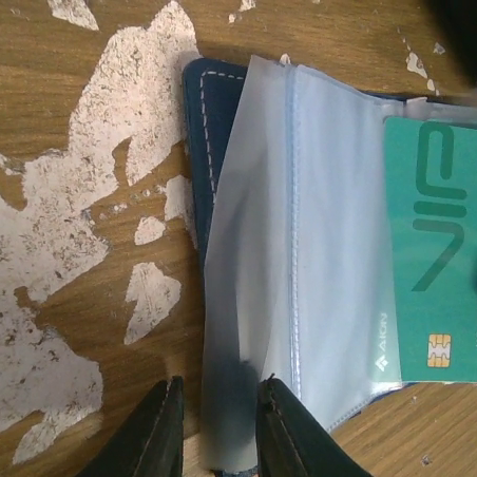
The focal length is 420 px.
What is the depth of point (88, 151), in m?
0.085
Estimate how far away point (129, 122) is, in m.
0.090
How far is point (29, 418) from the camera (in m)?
0.081
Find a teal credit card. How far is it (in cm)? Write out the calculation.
Location: (453, 176)
Opposite edges: (450, 381), (453, 124)
Size in the image = sqrt((453 - 450)^2 + (381 - 124)^2) = 257 px
Physical size: about 8.6 cm
Distance = focal length * physical size / size in the image = 420 * 8.6 / 257 = 14.1 cm
